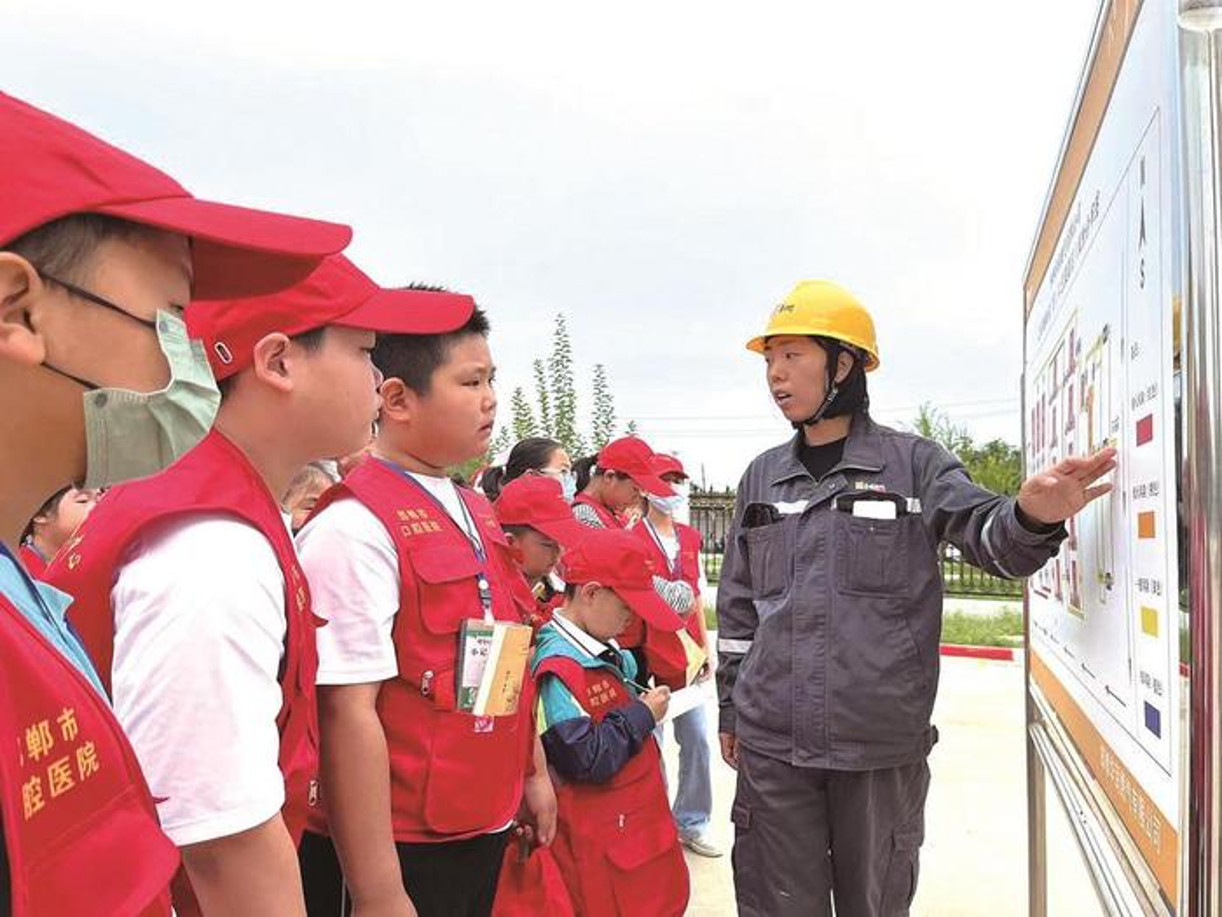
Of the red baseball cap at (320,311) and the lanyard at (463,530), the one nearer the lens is the red baseball cap.
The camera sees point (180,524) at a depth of 114 centimetres.
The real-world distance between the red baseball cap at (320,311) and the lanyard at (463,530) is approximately 41 centimetres.
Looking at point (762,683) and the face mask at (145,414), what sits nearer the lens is the face mask at (145,414).
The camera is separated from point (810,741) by 185 centimetres.
